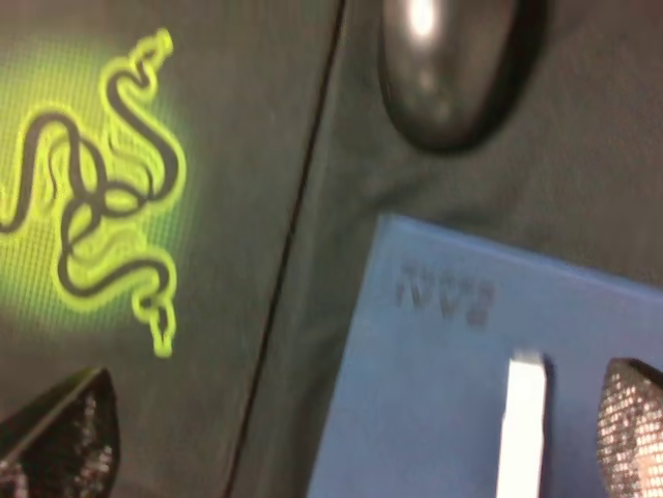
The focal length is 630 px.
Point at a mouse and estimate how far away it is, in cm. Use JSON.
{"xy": [451, 67], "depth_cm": 25.7}
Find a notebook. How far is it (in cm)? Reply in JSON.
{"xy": [435, 415], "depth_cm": 27.9}
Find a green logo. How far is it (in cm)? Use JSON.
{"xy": [104, 186], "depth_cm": 31.9}
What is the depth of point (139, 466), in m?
0.33
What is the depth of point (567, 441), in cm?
26.9
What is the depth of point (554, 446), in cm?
27.0
